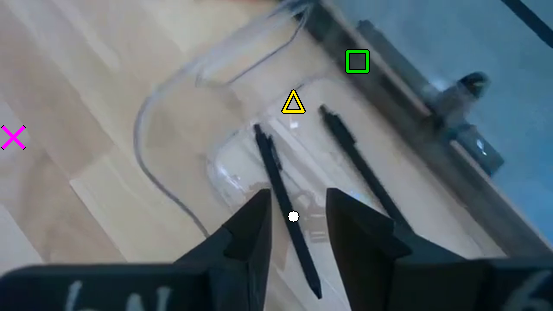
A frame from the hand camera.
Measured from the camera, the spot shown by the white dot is 229 mm away.
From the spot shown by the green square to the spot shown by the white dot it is 146 mm.
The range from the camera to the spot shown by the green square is 249 mm.
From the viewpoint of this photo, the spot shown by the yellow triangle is 250 mm away.
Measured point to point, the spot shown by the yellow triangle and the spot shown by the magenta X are 240 mm apart.
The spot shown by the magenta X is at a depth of 235 mm.
